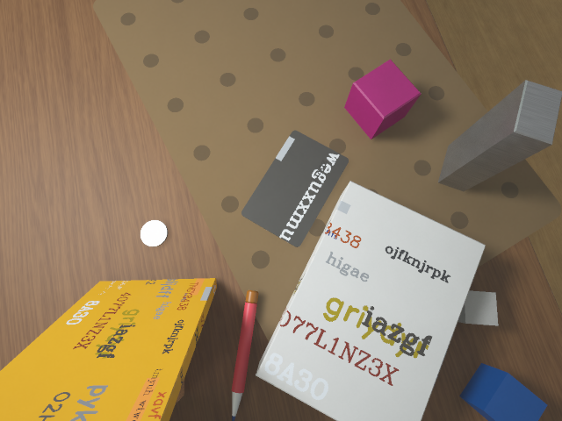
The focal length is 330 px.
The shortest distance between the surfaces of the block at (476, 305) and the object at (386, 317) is 6 millimeters.
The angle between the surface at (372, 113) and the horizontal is 89°.
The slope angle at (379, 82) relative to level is 0°.
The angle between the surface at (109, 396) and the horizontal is 62°.
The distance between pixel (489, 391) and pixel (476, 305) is 53 millimeters.
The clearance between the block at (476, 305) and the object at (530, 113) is 79 millimeters.
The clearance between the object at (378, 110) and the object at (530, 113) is 43 millimeters.
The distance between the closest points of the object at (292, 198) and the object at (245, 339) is 44 millimeters.
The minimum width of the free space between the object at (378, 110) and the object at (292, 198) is 26 millimeters.
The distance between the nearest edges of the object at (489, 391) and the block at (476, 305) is 28 millimeters.
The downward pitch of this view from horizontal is 77°.
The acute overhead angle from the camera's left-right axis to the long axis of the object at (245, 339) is 82°.
